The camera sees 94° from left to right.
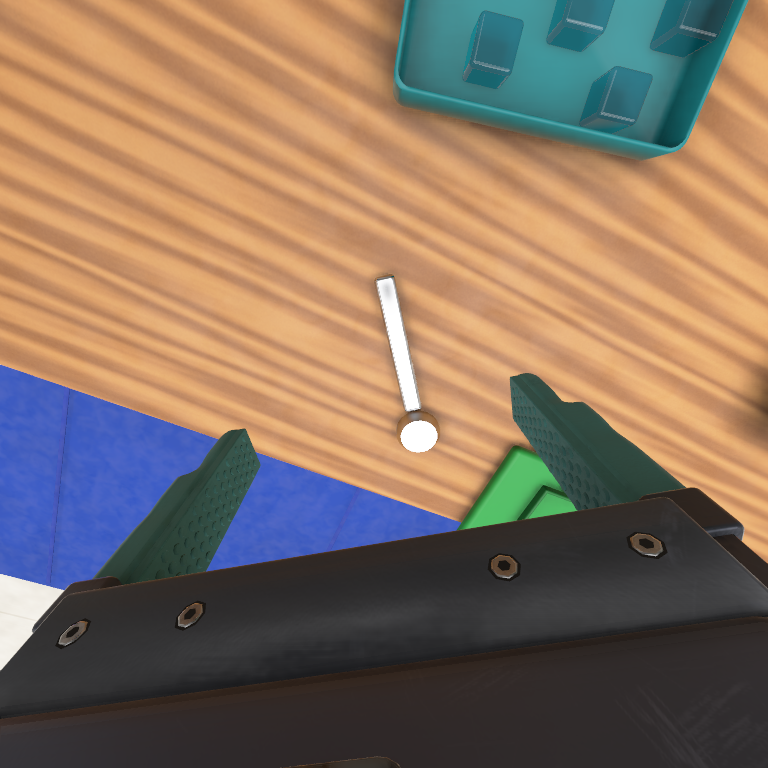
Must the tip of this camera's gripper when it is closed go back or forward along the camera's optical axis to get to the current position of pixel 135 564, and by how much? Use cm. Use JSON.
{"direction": "back", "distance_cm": 6.3}

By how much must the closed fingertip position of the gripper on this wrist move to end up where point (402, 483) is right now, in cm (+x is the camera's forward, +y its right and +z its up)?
(23.8, 2.2, -9.2)

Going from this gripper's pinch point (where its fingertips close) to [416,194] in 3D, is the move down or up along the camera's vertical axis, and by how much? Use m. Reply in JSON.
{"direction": "up", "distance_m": 0.165}

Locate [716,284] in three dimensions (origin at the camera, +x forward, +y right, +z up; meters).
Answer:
(0.309, 0.287, 0.086)

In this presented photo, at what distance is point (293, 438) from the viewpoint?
36.7cm

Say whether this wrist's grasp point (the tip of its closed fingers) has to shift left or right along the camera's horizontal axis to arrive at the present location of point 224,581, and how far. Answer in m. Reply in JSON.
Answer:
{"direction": "left", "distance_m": 0.026}

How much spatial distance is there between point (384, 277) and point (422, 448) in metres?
0.168

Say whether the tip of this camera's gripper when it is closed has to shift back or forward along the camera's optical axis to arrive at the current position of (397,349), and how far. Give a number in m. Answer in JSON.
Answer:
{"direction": "forward", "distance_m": 0.171}

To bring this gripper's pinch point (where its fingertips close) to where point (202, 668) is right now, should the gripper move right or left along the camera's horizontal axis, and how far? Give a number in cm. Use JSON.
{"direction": "left", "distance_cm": 2.3}

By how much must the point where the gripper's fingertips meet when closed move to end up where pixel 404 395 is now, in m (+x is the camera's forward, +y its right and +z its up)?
(0.188, 0.022, 0.006)

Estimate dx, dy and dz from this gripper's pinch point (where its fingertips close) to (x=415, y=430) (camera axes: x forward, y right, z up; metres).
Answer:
(0.197, 0.033, -0.029)

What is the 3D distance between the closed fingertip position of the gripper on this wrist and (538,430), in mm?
63

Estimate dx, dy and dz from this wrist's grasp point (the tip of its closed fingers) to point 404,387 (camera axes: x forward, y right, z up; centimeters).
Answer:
(18.5, 2.2, 1.3)

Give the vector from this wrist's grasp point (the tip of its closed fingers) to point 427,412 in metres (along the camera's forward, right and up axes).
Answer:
(0.203, 0.045, -0.012)

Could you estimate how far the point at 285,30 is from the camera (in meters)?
0.242

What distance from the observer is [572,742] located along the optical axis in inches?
1.37

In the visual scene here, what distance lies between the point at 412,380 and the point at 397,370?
17 millimetres

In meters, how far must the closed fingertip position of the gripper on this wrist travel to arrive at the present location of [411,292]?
0.187

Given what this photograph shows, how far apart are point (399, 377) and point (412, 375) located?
0.48 inches

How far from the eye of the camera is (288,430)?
1.193 ft
